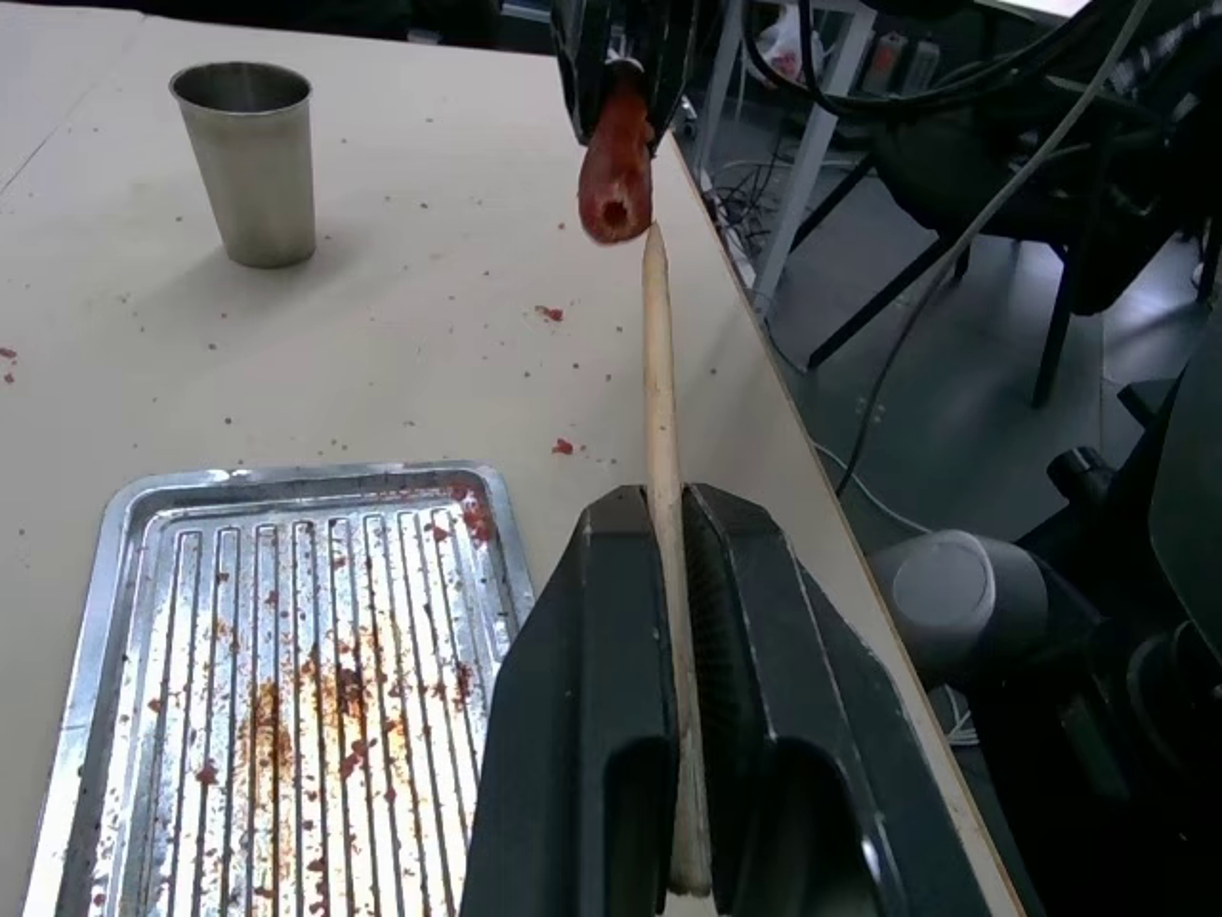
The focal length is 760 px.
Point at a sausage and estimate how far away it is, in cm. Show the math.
Location: (617, 180)
Endpoints: (585, 157), (650, 158)
Apparent span = √((650 − 585)² + (158 − 157)²) = 65 px
Actual span ≈ 1.3 cm
Depth = focal length × actual span / apparent span = 760 × 1.3 / 65 = 15.2 cm
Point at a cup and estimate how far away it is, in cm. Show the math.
Location: (252, 176)
Endpoints: (239, 61), (245, 264)
Apparent span = √((245 − 239)² + (264 − 61)²) = 203 px
Actual span ≈ 9.8 cm
Depth = focal length × actual span / apparent span = 760 × 9.8 / 203 = 36.7 cm
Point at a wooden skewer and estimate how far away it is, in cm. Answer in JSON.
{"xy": [690, 851], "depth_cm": 6.9}
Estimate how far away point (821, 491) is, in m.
0.315
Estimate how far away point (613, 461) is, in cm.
31.1
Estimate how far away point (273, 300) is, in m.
0.362
